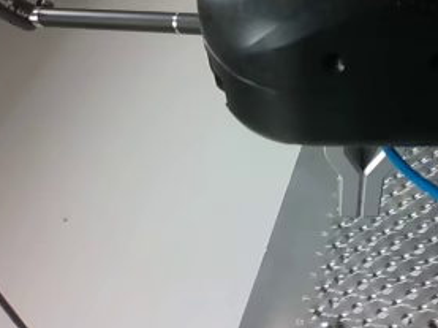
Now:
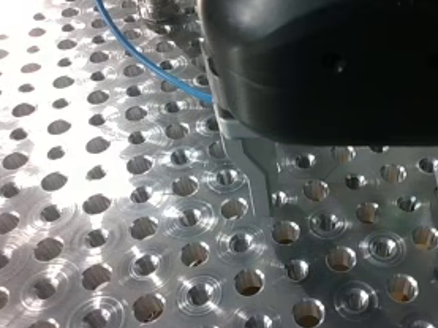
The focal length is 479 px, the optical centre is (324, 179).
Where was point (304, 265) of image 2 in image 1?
out of view
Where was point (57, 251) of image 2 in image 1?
out of view
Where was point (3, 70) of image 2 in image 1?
out of view
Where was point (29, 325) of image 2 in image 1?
out of view
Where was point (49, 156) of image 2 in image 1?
out of view
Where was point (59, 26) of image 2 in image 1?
out of view
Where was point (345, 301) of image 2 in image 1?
out of view
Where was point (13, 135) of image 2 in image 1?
out of view
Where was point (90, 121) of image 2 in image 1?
out of view
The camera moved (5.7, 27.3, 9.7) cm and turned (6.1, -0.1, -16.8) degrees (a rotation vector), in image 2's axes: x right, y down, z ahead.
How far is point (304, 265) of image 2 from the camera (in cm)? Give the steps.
Same point in image 1: out of view, so can't triangulate
Depth by eye: about 14.6 cm
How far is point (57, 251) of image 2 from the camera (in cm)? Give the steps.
Same point in image 1: out of view, so can't triangulate
Depth by eye: about 14.9 cm
